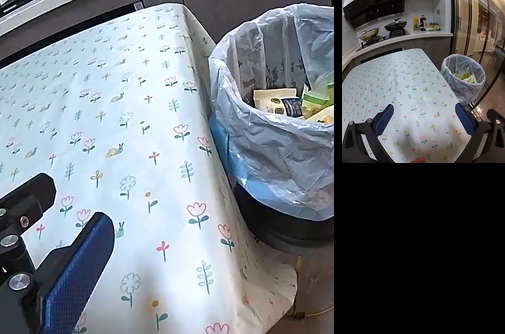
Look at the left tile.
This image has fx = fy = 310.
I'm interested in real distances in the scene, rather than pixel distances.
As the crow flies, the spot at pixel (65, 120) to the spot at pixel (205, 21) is 27.4in.
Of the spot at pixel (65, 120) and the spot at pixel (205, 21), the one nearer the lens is the spot at pixel (65, 120).
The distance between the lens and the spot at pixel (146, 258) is 9.2in.
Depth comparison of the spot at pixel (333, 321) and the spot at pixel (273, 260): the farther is the spot at pixel (333, 321).
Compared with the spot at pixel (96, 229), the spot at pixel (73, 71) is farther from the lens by 15.6in.
